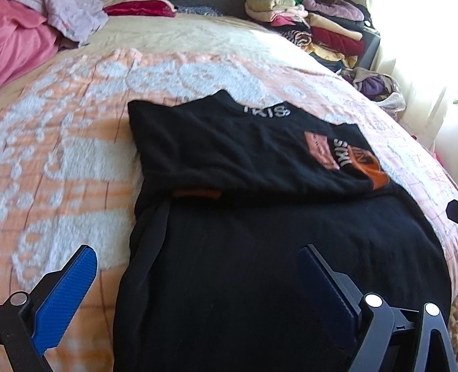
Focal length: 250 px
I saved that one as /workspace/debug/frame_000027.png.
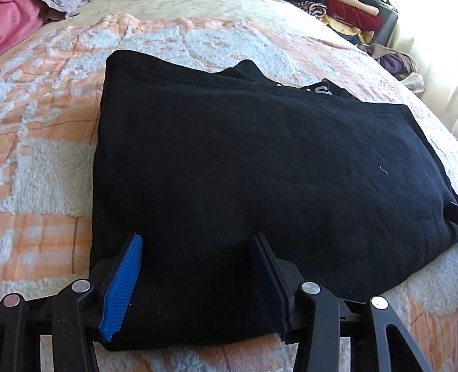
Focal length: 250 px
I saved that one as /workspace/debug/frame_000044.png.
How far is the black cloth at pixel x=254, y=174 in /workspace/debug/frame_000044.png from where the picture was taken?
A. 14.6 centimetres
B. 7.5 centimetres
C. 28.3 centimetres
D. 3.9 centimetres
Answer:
A.
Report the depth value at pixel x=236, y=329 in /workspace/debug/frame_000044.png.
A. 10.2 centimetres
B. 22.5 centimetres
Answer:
A.
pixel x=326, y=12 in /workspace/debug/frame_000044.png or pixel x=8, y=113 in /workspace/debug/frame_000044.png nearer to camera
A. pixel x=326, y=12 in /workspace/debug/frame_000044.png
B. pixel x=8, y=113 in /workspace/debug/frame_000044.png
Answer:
B.
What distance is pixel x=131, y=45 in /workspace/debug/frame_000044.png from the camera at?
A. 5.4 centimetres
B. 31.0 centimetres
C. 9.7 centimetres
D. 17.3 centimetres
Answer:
B.
